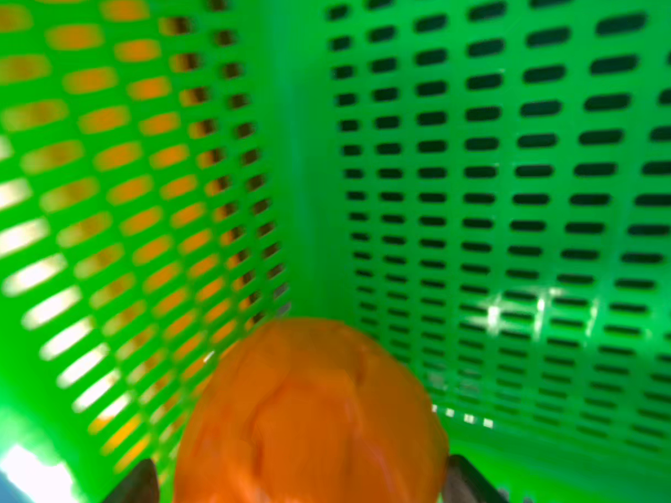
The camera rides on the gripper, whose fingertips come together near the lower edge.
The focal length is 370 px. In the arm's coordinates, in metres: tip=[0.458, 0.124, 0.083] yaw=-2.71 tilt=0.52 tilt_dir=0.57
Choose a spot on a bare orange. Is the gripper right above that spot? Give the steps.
Bare orange: at (306, 449)
Spot straight below the gripper: (294, 486)
Offset right in the picture ≈ 0.001 m
Offset up in the picture ≈ 0.010 m
Picture right, in the arm's axes = (cos(yaw), sin(yaw)) = (cos(-2.71), sin(-2.71)) = (-0.908, -0.418)
Picture up, in the arm's axes = (-sin(yaw), cos(yaw)) = (0.418, -0.908)
Move = offset right · picture right + offset up · picture up = 0.001 · (-0.908, -0.418) + 0.010 · (0.418, -0.908) = (0.003, -0.009) m
Goal = tip + move = (0.458, 0.124) + (0.003, -0.009) = (0.461, 0.115) m
Distance to move = √(0.003² + (-0.009)²) = 0.009 m
Lined up (within 0.02 m)? 0.009 < 0.02, so yes
